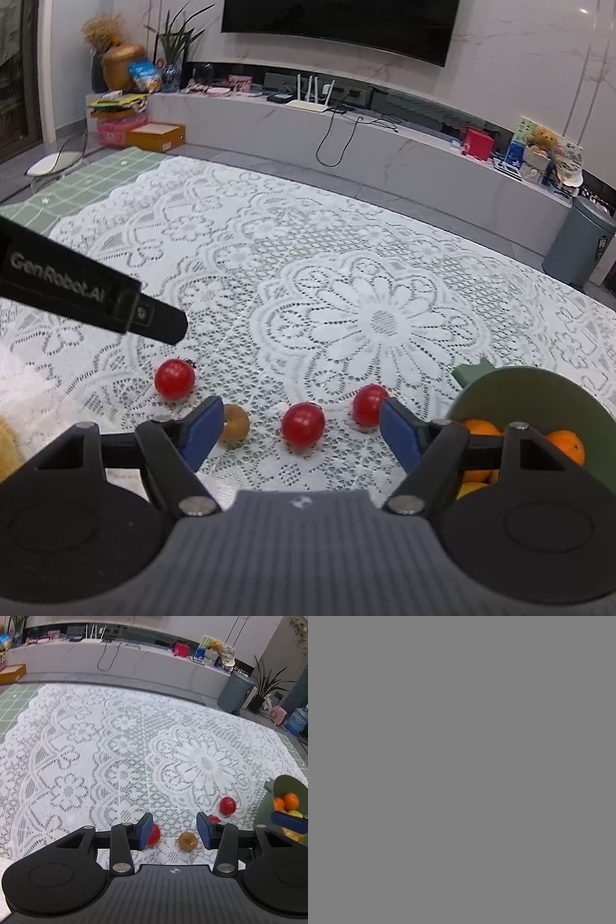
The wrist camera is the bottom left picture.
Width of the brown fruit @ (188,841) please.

0.028 m

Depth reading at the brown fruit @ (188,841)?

0.234 m

